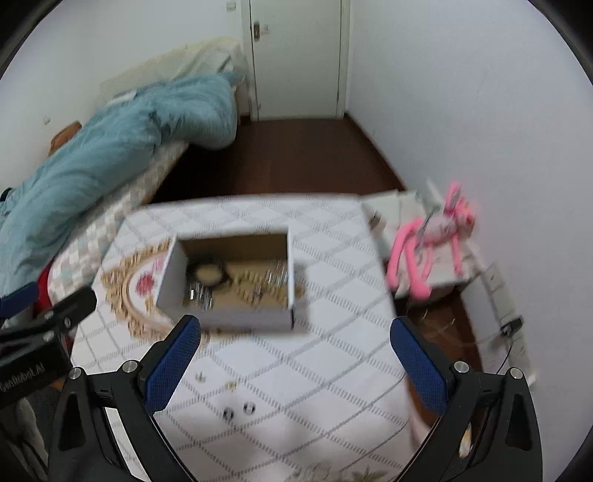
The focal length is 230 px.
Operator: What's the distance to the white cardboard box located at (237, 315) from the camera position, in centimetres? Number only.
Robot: 26.0
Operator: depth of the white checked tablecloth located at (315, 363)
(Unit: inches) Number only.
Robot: 10.7
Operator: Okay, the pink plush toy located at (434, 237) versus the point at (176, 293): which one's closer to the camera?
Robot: point at (176, 293)
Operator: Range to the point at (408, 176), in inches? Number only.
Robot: 41.8
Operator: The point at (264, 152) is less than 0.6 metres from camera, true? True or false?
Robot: False
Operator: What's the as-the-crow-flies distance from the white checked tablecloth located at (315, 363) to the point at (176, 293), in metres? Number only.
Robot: 0.223
